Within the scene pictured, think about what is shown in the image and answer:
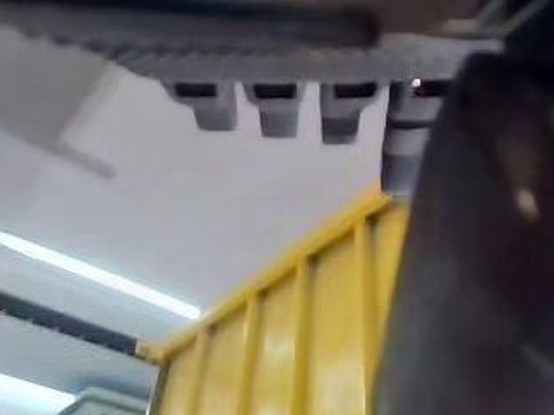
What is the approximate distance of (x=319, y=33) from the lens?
5.2 centimetres

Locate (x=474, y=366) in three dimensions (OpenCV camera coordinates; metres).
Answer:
(0.020, 0.016, 0.051)

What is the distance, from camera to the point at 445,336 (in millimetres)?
55

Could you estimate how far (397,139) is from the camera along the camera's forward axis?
0.118m

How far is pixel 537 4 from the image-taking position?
0.047m

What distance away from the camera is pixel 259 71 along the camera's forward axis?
74mm

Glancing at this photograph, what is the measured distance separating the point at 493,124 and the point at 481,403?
28 millimetres

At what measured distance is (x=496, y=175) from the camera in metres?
0.048

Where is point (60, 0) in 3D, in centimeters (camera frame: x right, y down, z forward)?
(-2.1, -2.0, 5.1)

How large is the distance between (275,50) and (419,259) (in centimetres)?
3.0

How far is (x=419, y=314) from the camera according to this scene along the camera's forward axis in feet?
0.192

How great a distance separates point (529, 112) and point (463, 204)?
0.011 m

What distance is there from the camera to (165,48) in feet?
0.200

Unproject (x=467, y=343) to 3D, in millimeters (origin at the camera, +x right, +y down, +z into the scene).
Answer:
(20, 14, 52)

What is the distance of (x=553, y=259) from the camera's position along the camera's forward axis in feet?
0.146
